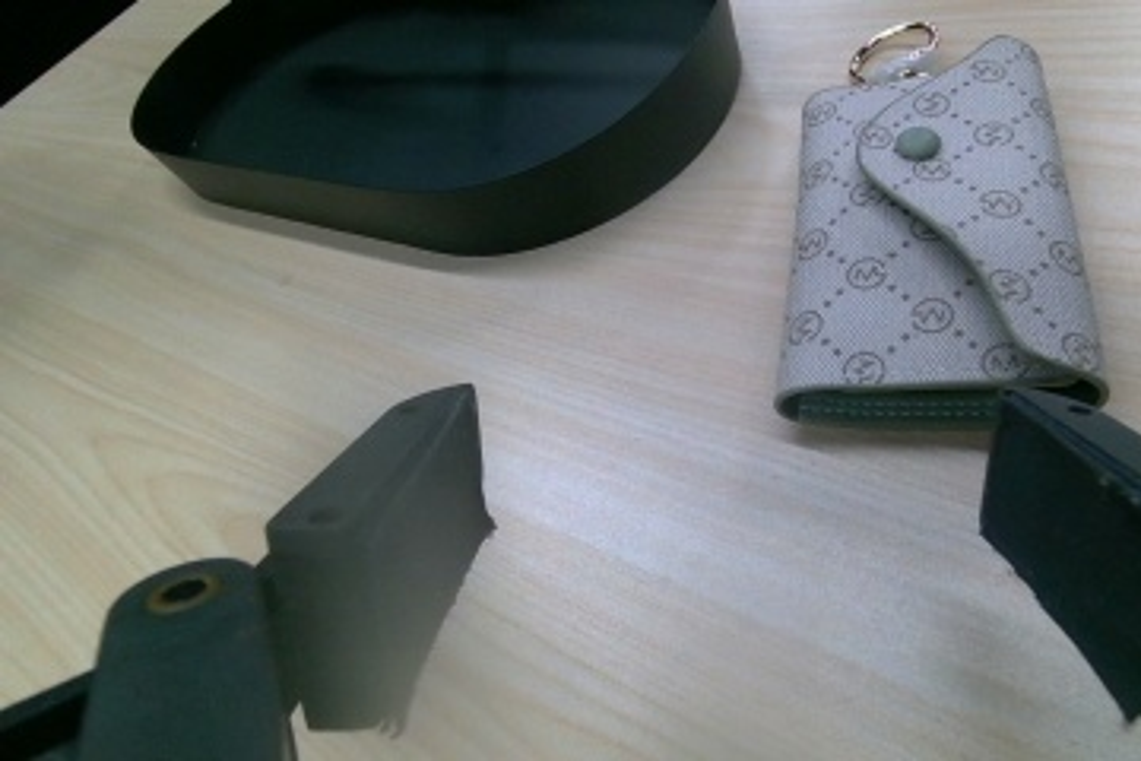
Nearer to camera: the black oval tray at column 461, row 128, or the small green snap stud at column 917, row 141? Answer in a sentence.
When the black oval tray at column 461, row 128 and the small green snap stud at column 917, row 141 are compared by distance to the camera, the closer is the small green snap stud.
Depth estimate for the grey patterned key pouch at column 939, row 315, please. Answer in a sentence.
Seen from the camera, the grey patterned key pouch at column 939, row 315 lies at a depth of 5.7 in.
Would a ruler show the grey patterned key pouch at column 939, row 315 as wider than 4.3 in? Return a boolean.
false
